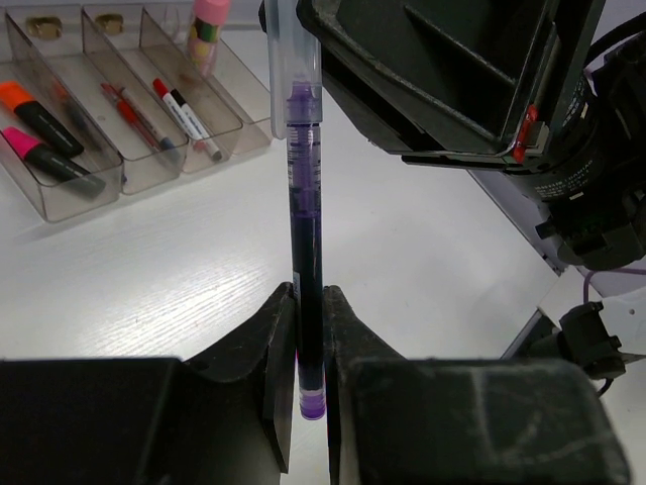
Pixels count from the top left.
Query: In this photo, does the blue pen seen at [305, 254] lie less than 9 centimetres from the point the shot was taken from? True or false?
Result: false
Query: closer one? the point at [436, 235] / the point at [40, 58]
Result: the point at [40, 58]
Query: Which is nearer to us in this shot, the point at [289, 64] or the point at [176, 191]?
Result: the point at [289, 64]
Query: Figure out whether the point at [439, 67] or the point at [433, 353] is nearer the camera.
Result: the point at [439, 67]
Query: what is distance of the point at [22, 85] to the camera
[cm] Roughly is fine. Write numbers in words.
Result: forty-five centimetres
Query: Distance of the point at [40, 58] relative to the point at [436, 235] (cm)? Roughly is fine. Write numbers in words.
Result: fifty-seven centimetres
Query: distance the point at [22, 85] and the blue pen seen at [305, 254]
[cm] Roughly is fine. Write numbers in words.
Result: fifty-one centimetres
